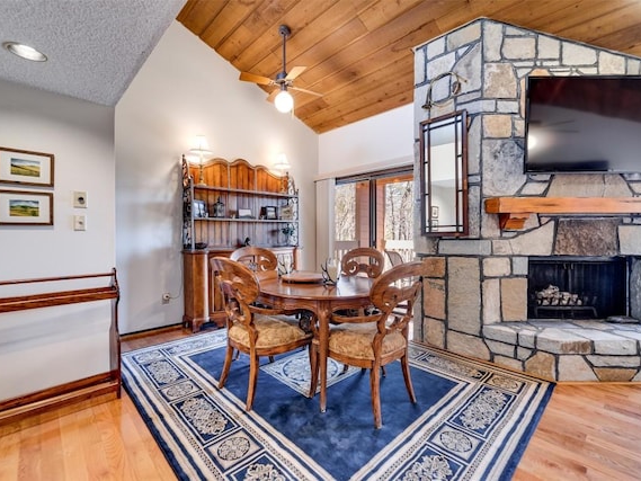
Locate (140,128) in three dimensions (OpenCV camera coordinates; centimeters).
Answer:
(-208, -129, 374)

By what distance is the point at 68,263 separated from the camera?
2355 millimetres

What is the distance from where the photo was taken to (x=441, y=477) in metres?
1.48

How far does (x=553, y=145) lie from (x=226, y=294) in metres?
2.98

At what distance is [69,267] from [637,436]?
3.78 metres

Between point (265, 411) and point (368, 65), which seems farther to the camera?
point (368, 65)

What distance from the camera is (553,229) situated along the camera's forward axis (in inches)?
108

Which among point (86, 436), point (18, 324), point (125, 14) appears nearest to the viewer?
point (125, 14)

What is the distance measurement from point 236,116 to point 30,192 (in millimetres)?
2805

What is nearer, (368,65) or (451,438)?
(451,438)

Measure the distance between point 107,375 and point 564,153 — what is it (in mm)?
4061

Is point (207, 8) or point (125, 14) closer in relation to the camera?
point (125, 14)

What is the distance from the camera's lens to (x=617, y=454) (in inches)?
62.6

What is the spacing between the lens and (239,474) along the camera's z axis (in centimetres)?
152

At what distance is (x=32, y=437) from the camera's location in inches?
73.2

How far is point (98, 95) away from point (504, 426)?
3.49 meters

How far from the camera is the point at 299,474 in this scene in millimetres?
1503

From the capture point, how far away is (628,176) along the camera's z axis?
8.75 ft

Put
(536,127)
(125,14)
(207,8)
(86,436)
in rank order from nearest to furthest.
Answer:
(125,14), (86,436), (536,127), (207,8)

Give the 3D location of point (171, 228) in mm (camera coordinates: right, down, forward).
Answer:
(-1823, -152, 3952)

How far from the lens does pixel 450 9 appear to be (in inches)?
111

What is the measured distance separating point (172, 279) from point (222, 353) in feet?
4.50

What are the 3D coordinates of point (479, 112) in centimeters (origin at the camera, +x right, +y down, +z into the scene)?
(143, -115, 278)
